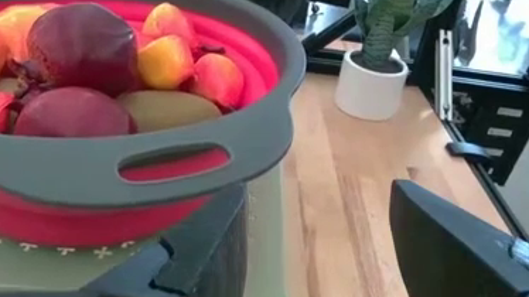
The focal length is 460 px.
The lateral correction needed for the fruit at 166,57 is to the left.
The gripper's remaining advance to be level with the fruit at 166,57 is 13.3 centimetres.
To line the gripper up with the kiwi at 160,109, it needs to move 6.5 centimetres to the left.
The axial distance from the jaws to the kiwi at 160,109 is 11.0 centimetres.
To bring the jaws onto the fruit at 166,57 vertically in the wrist view, the gripper should travel 0.4 centimetres up.
